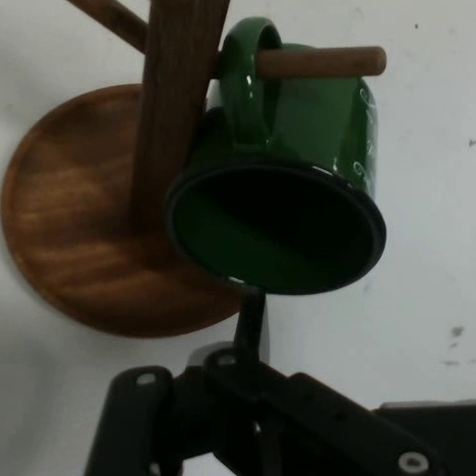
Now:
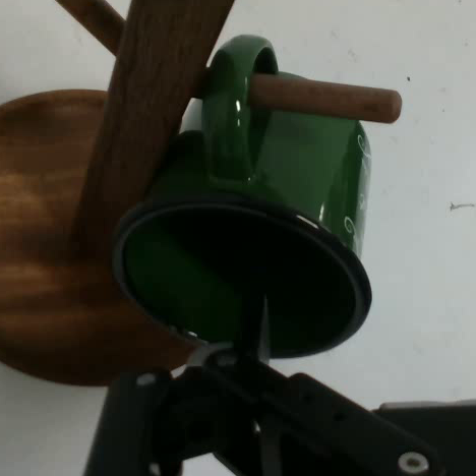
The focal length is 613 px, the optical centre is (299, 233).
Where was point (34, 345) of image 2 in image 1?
[113, 308]
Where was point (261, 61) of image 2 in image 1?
[265, 39]
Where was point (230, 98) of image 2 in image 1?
[241, 74]
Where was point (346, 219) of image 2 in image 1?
[355, 163]
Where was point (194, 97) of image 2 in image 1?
[213, 78]
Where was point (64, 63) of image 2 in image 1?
[100, 64]
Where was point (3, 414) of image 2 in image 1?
[97, 367]
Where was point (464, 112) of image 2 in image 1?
[474, 50]
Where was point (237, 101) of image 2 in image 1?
[248, 76]
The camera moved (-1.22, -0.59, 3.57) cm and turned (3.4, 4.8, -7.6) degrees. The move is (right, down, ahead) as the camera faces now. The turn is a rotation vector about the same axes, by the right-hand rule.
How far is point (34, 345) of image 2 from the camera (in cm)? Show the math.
In image 1: (113, 308)
Lens distortion: small
With the camera's turn undone = (113, 308) rotated by (-3.4, -4.8, 7.6) degrees = (42, 318)
Parallax in y = 318 - 345 = -27 px
Pixels from centre = 318 - 233 = 85 px
Depth = (focal length * move down - pixels from centre * move ahead) / parallax = (613 * (-0.59) - 85 * 3.57) / (-27) = (-361.67 - 303.45) / (-27) = -665.12 / (-27) = 24.6 cm
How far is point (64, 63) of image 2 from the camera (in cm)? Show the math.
In image 1: (100, 64)
Lens distortion: small
With the camera's turn undone = (100, 64) rotated by (-3.4, -4.8, 7.6) degrees = (68, 70)
Parallax in y = 70 - 63 = 7 px, too small to triangulate
Estimated depth ~ 32.0 cm
